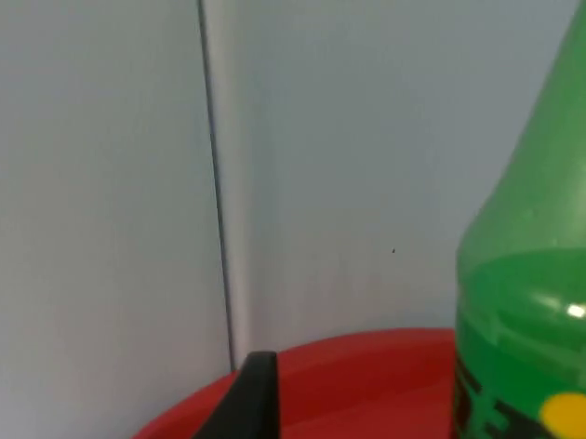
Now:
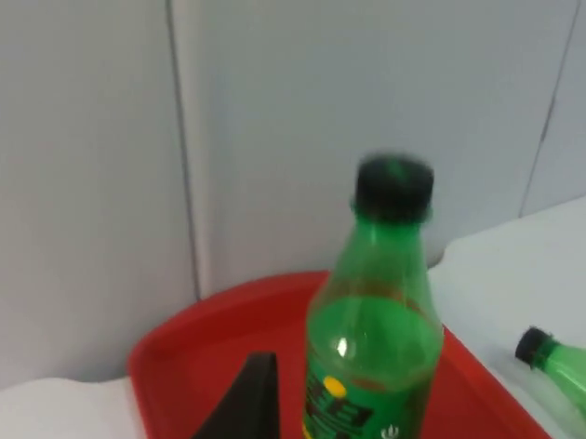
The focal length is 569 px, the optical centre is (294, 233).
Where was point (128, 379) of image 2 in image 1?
out of view
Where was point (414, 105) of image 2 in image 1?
[523, 82]
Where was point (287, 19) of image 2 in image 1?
out of view
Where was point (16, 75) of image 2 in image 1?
out of view
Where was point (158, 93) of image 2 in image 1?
[160, 18]
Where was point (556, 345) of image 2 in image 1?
out of view
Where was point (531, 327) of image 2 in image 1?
out of view
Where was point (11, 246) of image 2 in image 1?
out of view
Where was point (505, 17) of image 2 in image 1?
out of view
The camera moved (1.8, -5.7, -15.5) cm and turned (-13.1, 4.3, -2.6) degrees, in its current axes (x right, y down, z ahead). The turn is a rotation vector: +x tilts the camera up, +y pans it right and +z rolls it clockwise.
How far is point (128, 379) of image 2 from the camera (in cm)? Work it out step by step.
Same point in image 1: out of view, so can't triangulate
Estimated depth ≈ 44.0 cm
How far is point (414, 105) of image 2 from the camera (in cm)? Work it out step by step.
Same point in image 1: (523, 82)
Lens distortion: small
With the camera's turn undone = (523, 82) rotated by (13.1, -4.3, 2.6) degrees = (503, -51)
Shift in y = -51 - 105 = -156 px
Pixels from centre = -51 - 233 = -284 px
Depth = (focal length · move down - pixels from centre · move ahead) / shift = (569 · (-5.7) - (-284) · (-15.5)) / (-156) = (-3243.3 - 4402) / (-156) = -7645.3 / (-156) = 49.0 cm
